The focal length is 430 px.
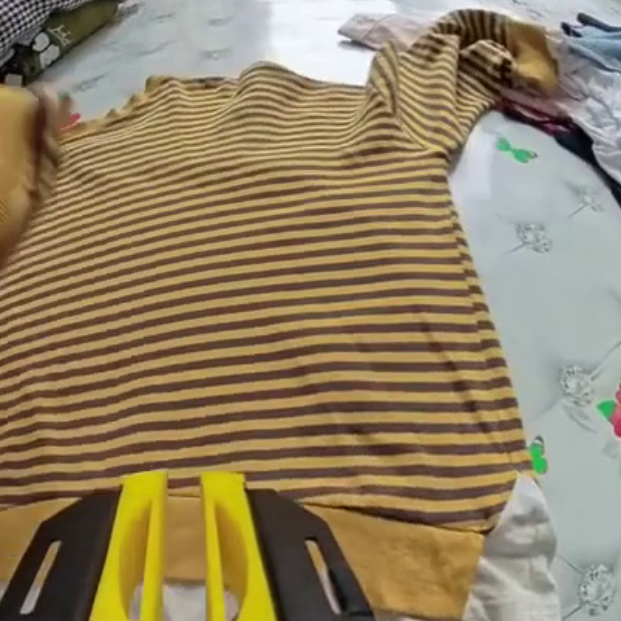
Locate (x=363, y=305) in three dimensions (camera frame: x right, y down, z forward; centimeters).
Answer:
(4.0, -0.5, 34.0)

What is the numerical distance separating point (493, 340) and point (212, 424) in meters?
0.21

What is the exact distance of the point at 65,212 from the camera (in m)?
0.42

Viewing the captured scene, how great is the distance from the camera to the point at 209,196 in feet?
1.34

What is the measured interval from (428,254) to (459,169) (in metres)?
0.14

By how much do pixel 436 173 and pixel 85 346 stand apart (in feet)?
1.17

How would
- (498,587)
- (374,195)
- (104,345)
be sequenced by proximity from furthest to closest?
(374,195) → (104,345) → (498,587)

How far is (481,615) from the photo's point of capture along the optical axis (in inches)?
8.67

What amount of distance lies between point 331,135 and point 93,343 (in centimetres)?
31.9

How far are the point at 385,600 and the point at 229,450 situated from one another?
139 mm

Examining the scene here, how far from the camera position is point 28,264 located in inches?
14.70

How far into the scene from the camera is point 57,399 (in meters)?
0.29

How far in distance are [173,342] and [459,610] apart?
27.0cm

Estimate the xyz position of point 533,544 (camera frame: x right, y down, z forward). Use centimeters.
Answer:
(15.0, 12.6, 23.9)

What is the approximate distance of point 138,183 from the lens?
43.1 cm

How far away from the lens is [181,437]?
279mm

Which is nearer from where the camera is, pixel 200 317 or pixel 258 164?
pixel 200 317

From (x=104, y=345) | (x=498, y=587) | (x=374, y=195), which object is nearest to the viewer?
(x=498, y=587)

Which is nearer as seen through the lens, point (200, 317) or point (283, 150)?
point (200, 317)

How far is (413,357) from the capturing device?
1.040ft

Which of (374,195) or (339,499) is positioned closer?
(339,499)

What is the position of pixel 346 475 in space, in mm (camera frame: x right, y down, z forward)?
(27, 101, 270)

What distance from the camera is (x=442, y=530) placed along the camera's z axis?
0.25m
